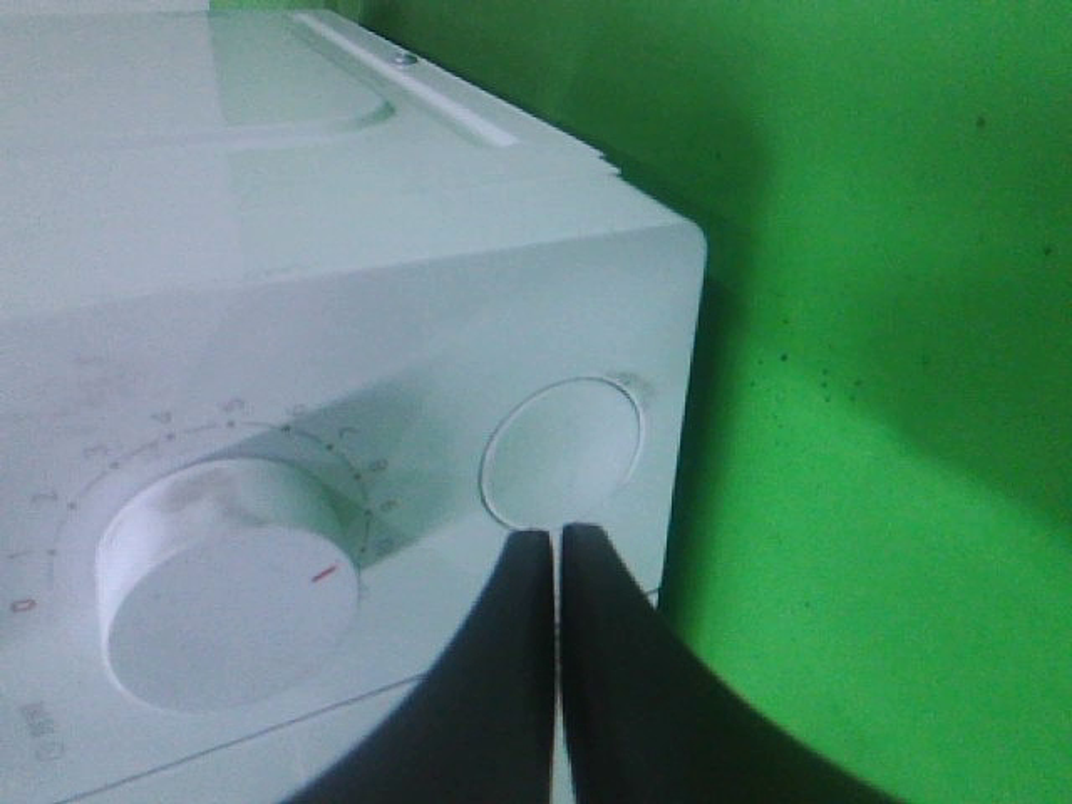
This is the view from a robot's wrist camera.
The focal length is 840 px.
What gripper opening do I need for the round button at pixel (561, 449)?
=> 3.4 cm
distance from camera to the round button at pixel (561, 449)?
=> 15.5 cm
